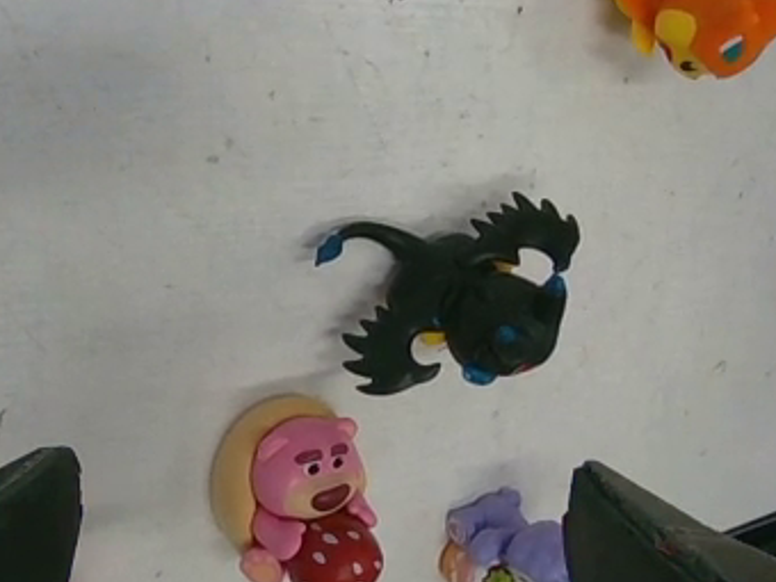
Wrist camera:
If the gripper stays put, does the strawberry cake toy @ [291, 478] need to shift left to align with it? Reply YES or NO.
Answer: NO.
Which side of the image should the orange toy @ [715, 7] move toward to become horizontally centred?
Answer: Left.
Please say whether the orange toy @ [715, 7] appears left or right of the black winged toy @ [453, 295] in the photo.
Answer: Right.
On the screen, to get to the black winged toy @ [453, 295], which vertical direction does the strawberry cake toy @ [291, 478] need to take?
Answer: Up.
